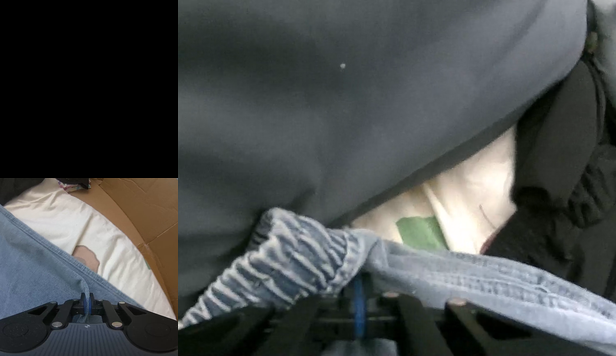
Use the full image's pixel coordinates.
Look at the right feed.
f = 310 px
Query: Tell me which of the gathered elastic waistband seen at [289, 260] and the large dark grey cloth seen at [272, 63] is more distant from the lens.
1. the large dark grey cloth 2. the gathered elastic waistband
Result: 2
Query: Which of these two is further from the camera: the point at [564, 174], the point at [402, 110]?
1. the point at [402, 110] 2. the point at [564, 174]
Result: 2
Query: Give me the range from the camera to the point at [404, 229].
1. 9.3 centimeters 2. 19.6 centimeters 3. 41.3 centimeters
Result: 2
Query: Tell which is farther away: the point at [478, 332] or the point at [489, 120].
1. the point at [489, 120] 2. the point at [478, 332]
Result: 1
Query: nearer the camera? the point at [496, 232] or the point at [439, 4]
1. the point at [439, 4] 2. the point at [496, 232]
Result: 1
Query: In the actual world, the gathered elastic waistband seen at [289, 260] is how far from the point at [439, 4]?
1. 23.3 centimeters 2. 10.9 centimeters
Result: 2
